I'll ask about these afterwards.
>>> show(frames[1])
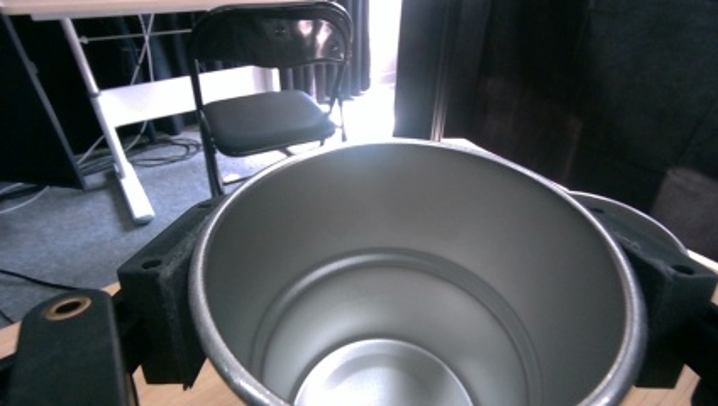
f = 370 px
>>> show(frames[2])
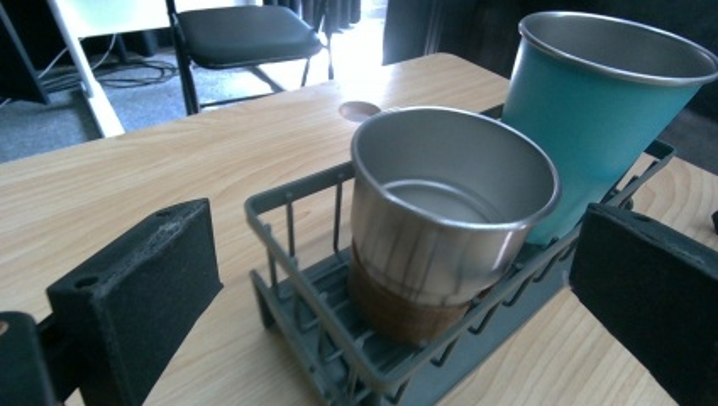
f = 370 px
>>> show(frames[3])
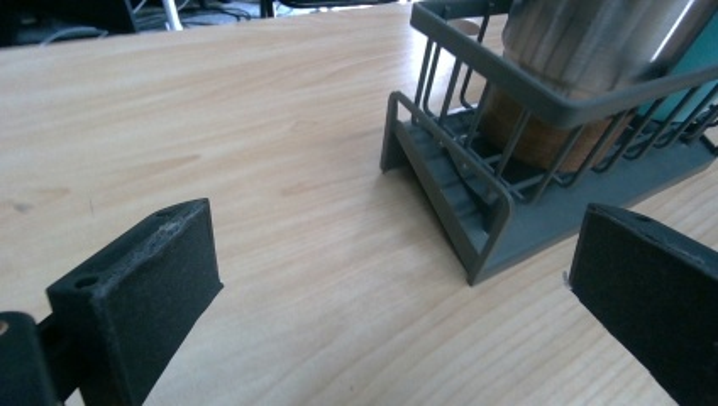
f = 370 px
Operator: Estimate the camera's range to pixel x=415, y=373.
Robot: 6 inches
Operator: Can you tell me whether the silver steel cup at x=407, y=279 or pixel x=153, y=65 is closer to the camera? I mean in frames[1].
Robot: The silver steel cup at x=407, y=279
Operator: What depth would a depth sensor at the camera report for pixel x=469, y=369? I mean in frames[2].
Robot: 8 inches
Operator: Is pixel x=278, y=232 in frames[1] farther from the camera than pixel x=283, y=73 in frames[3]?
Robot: No
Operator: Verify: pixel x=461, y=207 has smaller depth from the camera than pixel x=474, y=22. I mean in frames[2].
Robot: Yes
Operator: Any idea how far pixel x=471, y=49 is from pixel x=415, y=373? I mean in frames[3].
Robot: 5 inches
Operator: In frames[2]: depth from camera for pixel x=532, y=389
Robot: 8 inches
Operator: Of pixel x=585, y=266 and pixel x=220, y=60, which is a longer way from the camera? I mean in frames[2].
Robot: Pixel x=220, y=60
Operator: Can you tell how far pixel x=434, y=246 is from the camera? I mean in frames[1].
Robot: 4 inches
